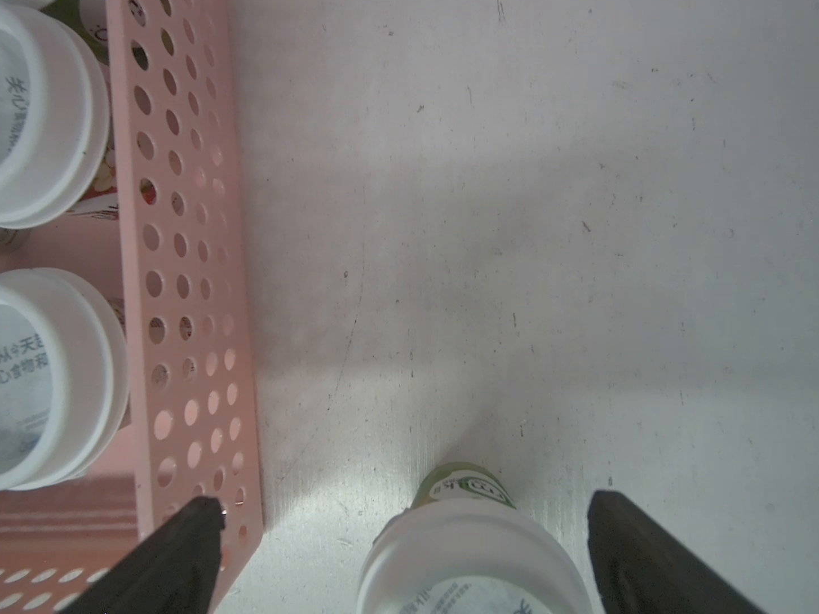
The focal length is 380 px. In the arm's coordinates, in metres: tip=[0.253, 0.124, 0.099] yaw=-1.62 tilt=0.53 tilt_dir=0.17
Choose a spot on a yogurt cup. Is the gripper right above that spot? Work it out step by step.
Yogurt cup: pixel (460, 556)
Going straight down, the gripper lands at: (412, 415)
Offset right in the picture ≈ 0.016 m
Offset up in the picture ≈ -0.013 m
Picture right, in the arm's axes = (cos(yaw), sin(yaw)) = (cos(-1.62), sin(-1.62)) = (-0.049, -0.999)
Picture up, in the arm's axes = (-sin(yaw), cos(yaw)) = (0.999, -0.049)
Move = offset right × picture right + offset up × picture up = 0.016 × (-0.049, -0.999) + (-0.013) × (0.999, -0.049) = (-0.014, -0.015) m
New position = tip + move = (0.253, 0.124) + (-0.014, -0.015) = (0.239, 0.109) m
Length of the move = √((-0.014)² + (-0.015)²) = 0.021 m
Lined up (within 0.02 m)? 0.021 ≥ 0.02, so no
